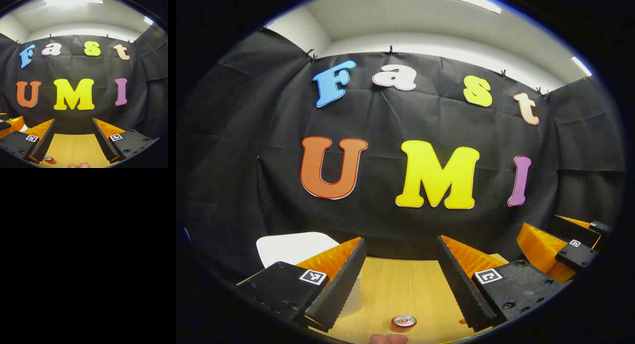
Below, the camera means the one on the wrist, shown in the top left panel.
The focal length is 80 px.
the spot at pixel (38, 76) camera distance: 62.0 centimetres.
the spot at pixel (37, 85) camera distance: 59.2 centimetres.
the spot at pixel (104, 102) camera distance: 63.6 centimetres.
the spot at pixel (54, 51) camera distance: 72.1 centimetres.
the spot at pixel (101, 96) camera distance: 64.7 centimetres.
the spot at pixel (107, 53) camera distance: 84.8 centimetres.
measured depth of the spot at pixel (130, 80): 76.0 centimetres.
